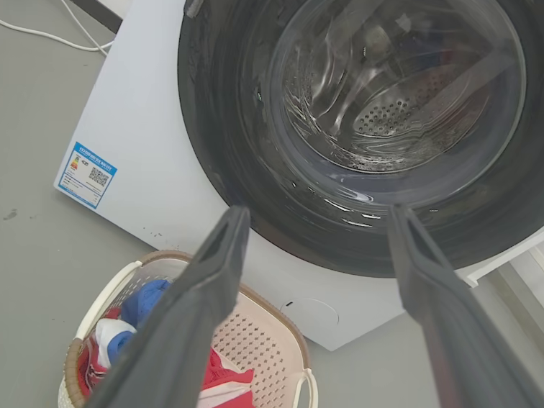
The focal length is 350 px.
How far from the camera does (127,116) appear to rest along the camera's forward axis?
50.8 cm

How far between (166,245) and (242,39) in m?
0.387

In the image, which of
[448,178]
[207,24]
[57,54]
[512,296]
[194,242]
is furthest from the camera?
[512,296]

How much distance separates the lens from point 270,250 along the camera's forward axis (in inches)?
23.43

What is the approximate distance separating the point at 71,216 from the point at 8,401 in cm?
28.7

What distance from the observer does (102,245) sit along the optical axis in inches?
25.25

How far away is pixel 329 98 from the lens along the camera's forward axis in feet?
1.541

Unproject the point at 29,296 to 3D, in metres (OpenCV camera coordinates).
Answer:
(-0.337, 0.130, 0.536)

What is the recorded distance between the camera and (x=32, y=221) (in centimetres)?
60.4

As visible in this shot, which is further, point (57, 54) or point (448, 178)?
point (57, 54)

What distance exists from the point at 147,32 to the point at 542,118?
46.7cm

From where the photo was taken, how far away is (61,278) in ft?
1.882

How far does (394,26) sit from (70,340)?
596mm

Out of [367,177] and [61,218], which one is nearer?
[367,177]

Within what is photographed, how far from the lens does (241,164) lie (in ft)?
1.558

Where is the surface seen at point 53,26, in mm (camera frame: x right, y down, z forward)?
(-542, -444, 925)

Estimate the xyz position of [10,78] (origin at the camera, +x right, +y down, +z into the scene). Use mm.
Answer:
(-520, -251, 753)

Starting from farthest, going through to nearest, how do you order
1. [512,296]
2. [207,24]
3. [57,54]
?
[512,296] > [57,54] > [207,24]

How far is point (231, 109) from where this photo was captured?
1.438 ft

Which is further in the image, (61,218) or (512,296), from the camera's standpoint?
(512,296)

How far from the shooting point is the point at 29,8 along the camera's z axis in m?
0.913

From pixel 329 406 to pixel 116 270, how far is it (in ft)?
1.558

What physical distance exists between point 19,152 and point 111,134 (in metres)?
0.251
